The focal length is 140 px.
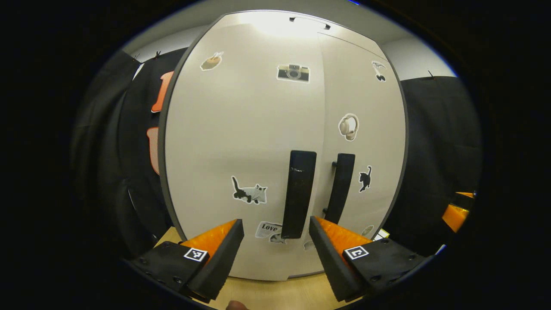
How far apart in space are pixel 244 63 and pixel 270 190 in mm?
243

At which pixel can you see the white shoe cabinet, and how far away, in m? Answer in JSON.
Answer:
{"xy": [241, 129], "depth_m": 0.194}

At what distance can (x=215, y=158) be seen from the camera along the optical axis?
199 mm

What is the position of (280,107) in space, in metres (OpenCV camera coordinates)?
(0.007, -0.083, 0.192)

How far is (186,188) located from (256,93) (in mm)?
217

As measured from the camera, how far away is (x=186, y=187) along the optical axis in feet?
0.668

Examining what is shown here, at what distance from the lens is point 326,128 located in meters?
0.205

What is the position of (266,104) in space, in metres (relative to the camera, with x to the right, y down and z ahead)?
(-0.013, -0.087, 0.190)

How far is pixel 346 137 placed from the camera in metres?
0.212

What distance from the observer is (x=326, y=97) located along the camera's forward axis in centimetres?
19.5

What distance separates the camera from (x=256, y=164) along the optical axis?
20.5 cm

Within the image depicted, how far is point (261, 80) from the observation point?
18.3cm

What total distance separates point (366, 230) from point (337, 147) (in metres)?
0.306

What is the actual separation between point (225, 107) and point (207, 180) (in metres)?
0.135

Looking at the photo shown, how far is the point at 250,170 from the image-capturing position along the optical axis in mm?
206
